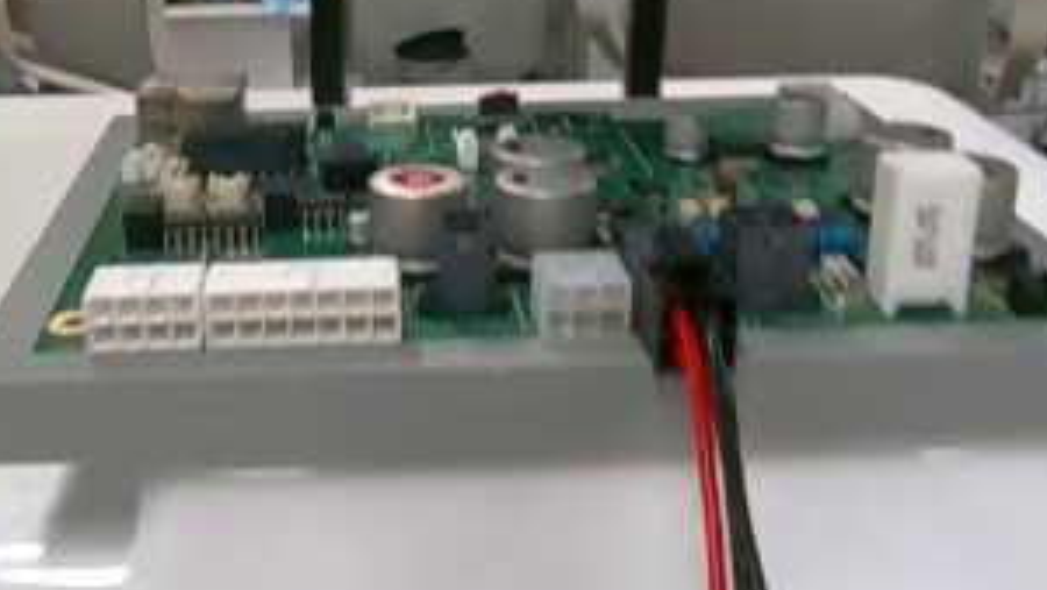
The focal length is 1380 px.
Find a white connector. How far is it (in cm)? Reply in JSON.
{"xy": [560, 291], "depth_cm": 23.0}
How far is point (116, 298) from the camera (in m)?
0.230
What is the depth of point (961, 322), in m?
0.225
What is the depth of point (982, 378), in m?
0.219
